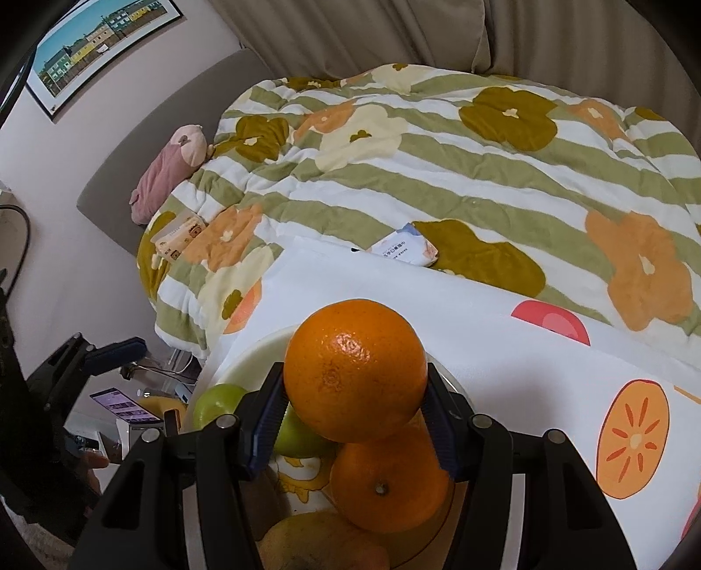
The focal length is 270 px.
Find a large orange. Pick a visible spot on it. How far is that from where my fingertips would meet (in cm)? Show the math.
Where the fingertips would meet: at (352, 374), depth ≈ 12.9 cm
Large orange: at (354, 361), depth ≈ 8.8 cm
Forward = object depth - fingertip depth = 8.8 - 12.9 = -4.1 cm
Right of the fingertips ≈ 0.0 cm
Down from the fingertips ≈ -1.6 cm
Straight-line distance = sqrt(forward^2 + right^2 + down^2) = sqrt((-4.1)^2 + 0.0^2 + (-1.6)^2) = 4.4 cm
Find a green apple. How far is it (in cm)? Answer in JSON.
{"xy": [220, 400], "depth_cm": 14.3}
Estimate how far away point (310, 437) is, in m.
0.129
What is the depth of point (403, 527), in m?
0.089
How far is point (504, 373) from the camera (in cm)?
14.4
